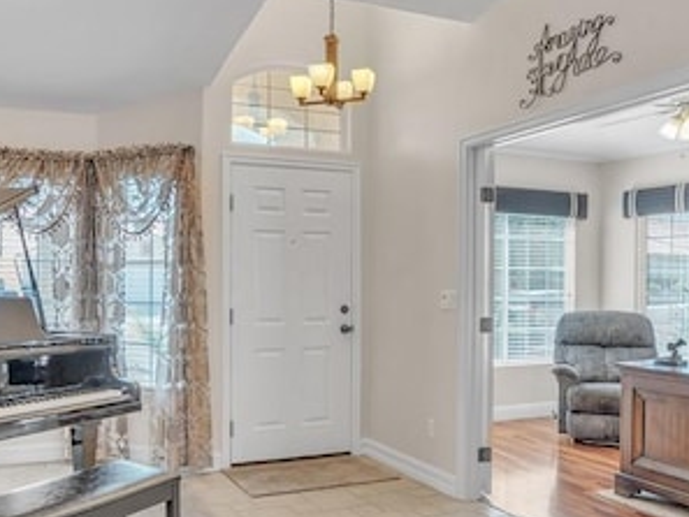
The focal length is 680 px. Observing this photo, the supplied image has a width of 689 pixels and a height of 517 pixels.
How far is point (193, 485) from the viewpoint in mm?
4252

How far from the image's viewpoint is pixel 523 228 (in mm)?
7037

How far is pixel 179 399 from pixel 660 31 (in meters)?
3.43

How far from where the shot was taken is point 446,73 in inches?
171

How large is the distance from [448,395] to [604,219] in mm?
3873

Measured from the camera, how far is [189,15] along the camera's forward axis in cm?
379

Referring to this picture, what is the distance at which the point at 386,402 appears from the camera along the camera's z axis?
4872 mm

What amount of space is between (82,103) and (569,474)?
167 inches

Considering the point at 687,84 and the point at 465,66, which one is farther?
the point at 465,66

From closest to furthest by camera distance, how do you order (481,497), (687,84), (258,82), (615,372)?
(687,84) → (481,497) → (258,82) → (615,372)

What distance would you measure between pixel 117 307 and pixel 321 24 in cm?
251

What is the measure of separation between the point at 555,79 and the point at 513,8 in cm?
56

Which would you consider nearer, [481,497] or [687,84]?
[687,84]

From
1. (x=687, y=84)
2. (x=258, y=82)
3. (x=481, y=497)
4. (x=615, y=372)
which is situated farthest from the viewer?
(x=615, y=372)

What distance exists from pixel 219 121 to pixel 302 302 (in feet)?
4.60

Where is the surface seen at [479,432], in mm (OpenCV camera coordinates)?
(788, 1046, 4140)

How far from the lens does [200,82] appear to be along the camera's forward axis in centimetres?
453

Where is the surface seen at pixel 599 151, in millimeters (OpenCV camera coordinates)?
(2428, -1016, 6894)

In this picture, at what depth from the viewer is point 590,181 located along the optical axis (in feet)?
24.0

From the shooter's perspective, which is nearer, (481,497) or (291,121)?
(481,497)

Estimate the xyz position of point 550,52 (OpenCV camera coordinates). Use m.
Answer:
(1.02, -1.03, 3.60)

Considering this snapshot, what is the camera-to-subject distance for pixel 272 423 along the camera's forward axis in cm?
484

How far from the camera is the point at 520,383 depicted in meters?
6.82
